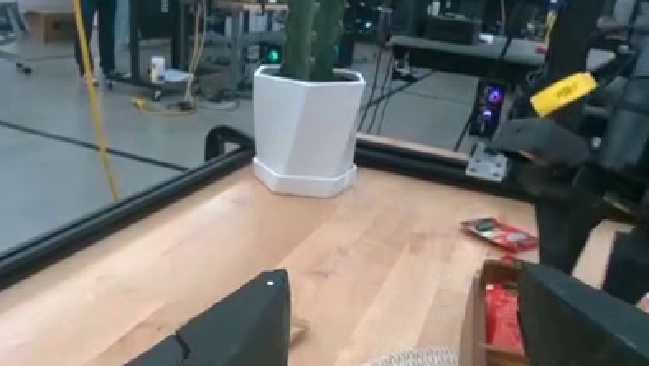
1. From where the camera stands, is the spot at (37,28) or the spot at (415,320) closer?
the spot at (415,320)
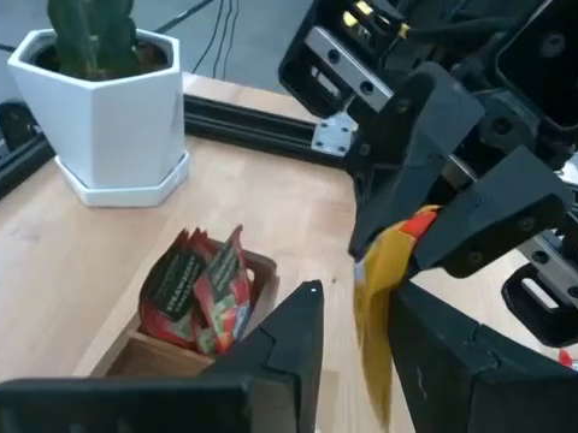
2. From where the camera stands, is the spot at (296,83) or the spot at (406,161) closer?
the spot at (406,161)
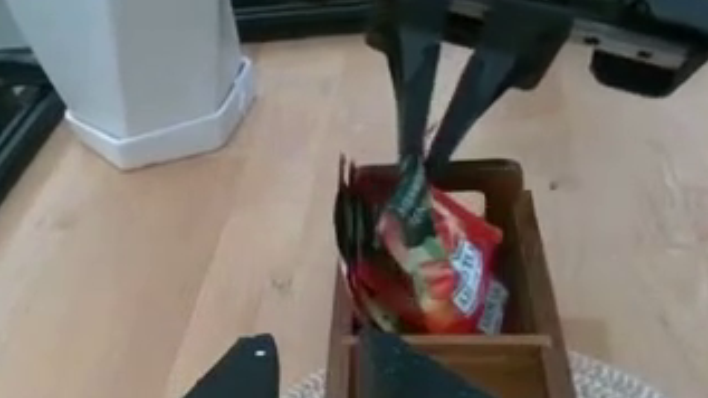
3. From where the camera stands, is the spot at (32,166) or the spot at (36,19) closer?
the spot at (36,19)
